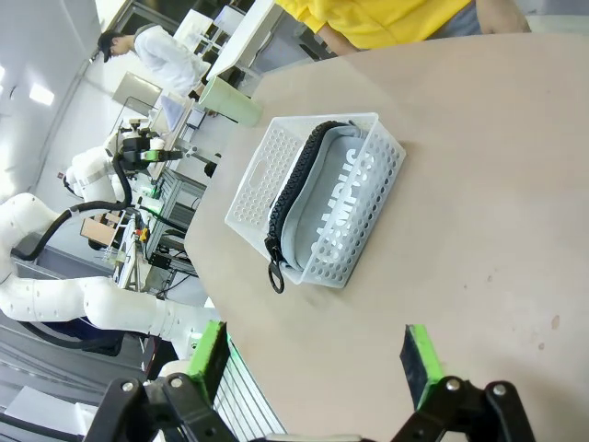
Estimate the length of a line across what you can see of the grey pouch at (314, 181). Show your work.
Actual size: about 21.6 cm
Endpoints: (269, 278), (342, 123)
Size in pixels = sqrt((342 - 269)^2 + (278 - 123)^2) = 171 px
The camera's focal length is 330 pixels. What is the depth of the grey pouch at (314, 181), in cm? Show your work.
Distance from the camera = focal length * actual size / size in pixels = 330 * 21.6 / 171 = 41.7 cm
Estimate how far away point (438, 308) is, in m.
0.296
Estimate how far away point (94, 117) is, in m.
3.736
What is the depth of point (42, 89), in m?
2.786
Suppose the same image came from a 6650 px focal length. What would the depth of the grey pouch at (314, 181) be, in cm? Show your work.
Distance from the camera = focal length * actual size / size in pixels = 6650 * 21.6 / 171 = 840.0 cm
